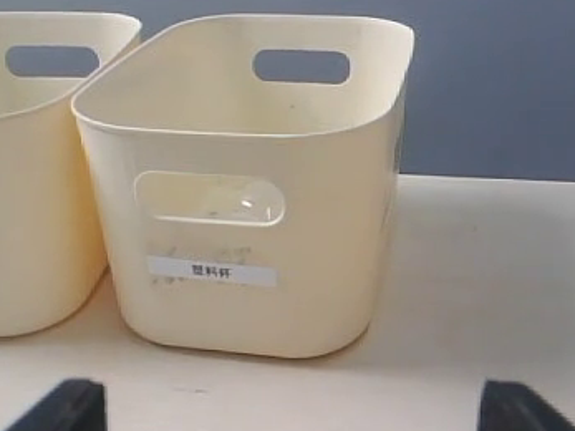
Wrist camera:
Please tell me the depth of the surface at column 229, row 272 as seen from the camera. 0.439 m.
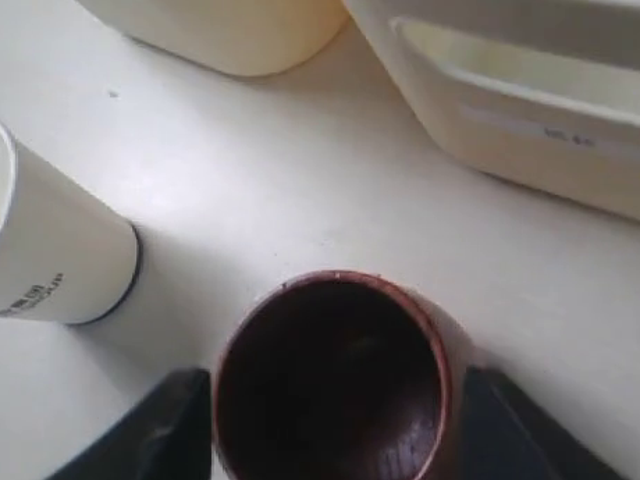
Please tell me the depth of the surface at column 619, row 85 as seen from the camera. 0.253 m.
